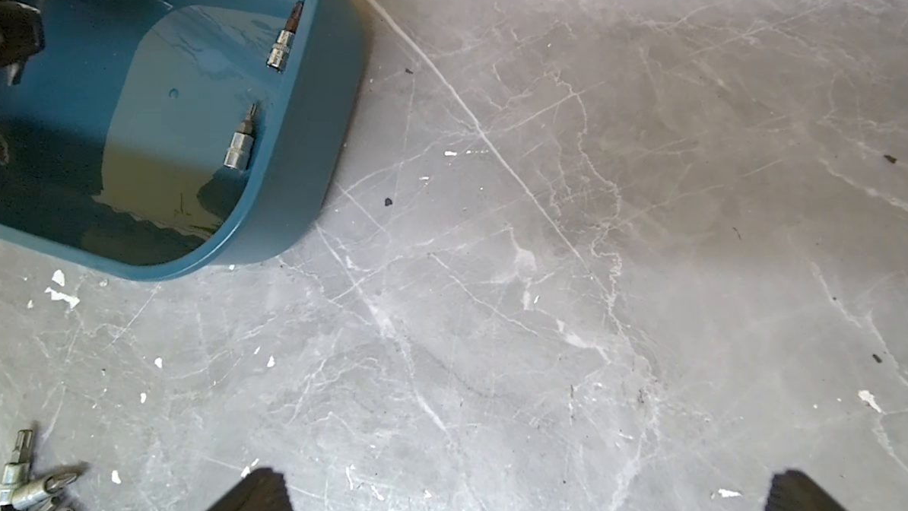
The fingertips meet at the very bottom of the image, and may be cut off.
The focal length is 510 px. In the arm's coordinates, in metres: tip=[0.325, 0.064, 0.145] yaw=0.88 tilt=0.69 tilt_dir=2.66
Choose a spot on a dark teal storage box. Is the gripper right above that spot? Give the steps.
Dark teal storage box: at (73, 162)
Spot straight below the gripper: (571, 392)
Error right in the image: about -0.286 m
Error up in the image: about 0.112 m
Image right, in the arm's axes = (cos(yaw), sin(yaw)) = (cos(0.88), sin(0.88)) = (0.637, 0.771)
Image up, in the arm's axes = (-sin(yaw), cos(yaw)) = (-0.771, 0.637)
Move = error right * image right + error up * image up = -0.286 * (0.637, 0.771) + 0.112 * (-0.771, 0.637) = (-0.269, -0.149) m
New position = tip + move = (0.325, 0.064) + (-0.269, -0.149) = (0.056, -0.085) m
Distance to move = sqrt((-0.269)^2 + (-0.149)^2) = 0.308 m
Lined up (within 0.02 m)? 0.308 >= 0.02, so no
